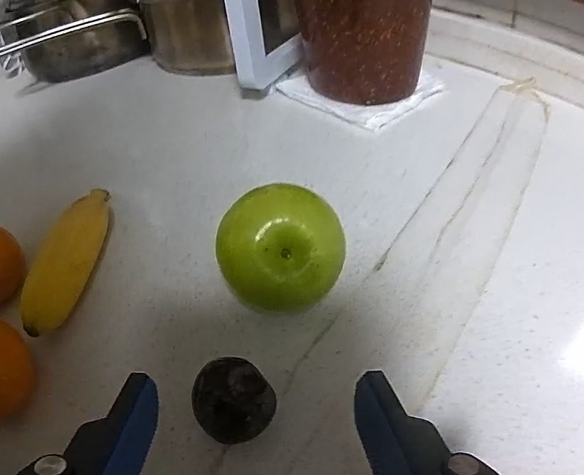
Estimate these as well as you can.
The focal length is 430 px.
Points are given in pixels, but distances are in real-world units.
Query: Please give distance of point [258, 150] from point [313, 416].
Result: approximately 17.3cm
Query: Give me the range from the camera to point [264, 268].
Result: approximately 15.8cm
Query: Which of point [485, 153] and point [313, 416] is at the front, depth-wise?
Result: point [313, 416]
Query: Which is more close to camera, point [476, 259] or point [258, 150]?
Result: point [476, 259]
